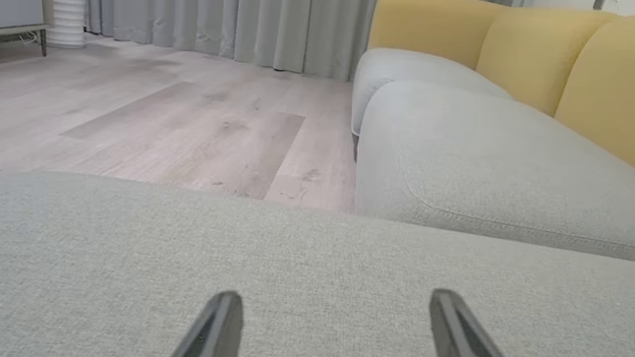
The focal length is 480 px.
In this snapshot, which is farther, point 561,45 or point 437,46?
point 437,46

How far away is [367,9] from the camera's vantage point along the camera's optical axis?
3604 mm

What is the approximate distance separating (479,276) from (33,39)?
3.307 metres

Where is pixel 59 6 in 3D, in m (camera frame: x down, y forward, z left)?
(-0.961, 2.947, 1.461)

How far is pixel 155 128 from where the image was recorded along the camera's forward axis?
1877mm

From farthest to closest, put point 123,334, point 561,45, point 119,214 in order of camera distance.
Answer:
point 561,45 → point 119,214 → point 123,334

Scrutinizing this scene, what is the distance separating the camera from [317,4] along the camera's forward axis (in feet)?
11.908

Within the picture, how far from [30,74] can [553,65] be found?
2240 mm

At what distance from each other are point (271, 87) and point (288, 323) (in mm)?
2832

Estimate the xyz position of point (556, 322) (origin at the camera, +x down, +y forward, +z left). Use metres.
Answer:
(0.096, 0.307, -0.162)

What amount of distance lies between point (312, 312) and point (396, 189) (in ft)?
1.501

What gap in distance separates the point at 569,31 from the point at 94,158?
1590 millimetres

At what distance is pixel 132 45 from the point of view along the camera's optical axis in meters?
3.555

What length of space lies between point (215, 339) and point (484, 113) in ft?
3.814

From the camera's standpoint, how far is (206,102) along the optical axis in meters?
2.369

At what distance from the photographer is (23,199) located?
0.398 meters

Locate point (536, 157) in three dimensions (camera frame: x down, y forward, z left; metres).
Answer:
(-0.035, 0.844, -0.381)

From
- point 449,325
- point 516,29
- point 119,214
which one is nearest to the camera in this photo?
point 449,325

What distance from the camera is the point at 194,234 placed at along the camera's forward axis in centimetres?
36.6

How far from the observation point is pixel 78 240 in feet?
1.102

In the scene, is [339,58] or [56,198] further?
[339,58]

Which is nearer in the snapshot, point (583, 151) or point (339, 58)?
point (583, 151)

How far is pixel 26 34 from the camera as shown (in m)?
2.922
